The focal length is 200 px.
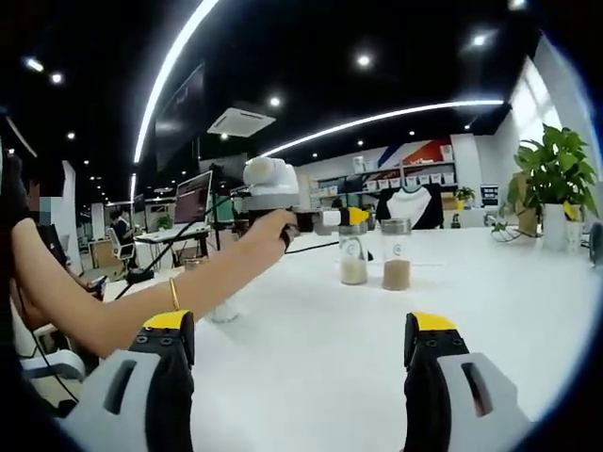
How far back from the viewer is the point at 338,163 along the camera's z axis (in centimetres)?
576.0

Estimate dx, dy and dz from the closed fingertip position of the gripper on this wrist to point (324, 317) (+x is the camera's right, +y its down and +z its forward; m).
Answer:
(0.025, 0.075, 0.134)

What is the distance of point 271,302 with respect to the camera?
32.9 cm

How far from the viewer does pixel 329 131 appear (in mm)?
3991

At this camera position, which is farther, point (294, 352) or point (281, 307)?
point (281, 307)

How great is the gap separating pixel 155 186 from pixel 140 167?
99.3 cm

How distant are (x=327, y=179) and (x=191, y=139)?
548.8cm

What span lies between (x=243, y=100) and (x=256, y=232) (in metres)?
3.375

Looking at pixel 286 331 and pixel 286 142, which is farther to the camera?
pixel 286 142

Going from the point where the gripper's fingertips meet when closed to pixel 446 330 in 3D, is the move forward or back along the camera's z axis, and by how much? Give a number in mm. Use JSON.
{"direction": "back", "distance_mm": 58}

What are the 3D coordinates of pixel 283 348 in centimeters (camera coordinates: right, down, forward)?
(-1.8, 14.1, 19.8)

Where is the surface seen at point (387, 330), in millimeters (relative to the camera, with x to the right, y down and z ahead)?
(108, 128, 203)

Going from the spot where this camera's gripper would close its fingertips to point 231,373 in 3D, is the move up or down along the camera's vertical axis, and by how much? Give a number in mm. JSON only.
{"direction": "down", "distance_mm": 94}

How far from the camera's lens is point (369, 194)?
535.3cm

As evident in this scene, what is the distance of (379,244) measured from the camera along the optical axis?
28.37 inches

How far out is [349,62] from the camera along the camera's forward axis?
6.728ft

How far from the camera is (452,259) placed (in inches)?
15.62

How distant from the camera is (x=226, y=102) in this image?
102.59 inches

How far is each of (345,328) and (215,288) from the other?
16.6cm

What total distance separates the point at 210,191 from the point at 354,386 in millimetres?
833

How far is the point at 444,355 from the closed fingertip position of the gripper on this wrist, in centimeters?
9.0

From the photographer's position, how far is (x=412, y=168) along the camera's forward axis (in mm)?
4312

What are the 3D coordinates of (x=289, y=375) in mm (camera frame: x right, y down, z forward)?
(-9, 143, 153)

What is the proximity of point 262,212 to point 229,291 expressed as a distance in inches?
4.55

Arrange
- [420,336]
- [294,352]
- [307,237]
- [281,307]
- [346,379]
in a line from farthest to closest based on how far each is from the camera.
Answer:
[307,237]
[281,307]
[294,352]
[346,379]
[420,336]

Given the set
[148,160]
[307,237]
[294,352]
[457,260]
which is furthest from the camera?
[148,160]

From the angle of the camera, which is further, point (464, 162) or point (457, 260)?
point (464, 162)
